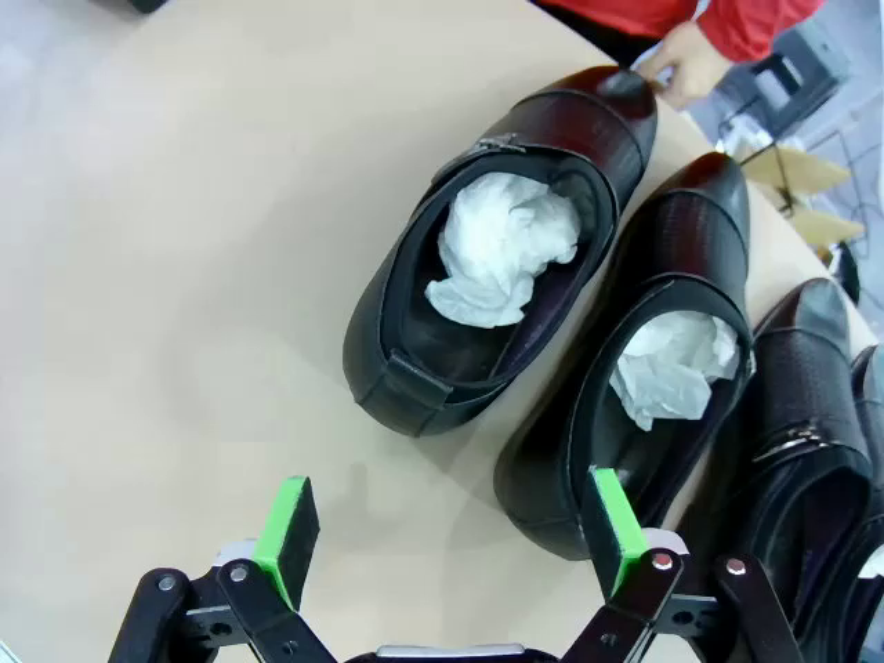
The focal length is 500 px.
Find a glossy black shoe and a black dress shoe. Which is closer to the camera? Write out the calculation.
Glossy black shoe: at (788, 491), depth ≈ 20.2 cm
Black dress shoe: at (424, 372), depth ≈ 18.0 cm
Comparison: 18.0 < 20.2
Closer to the camera: black dress shoe
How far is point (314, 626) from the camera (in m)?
0.231
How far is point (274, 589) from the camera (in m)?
0.086
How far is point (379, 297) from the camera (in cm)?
18.7
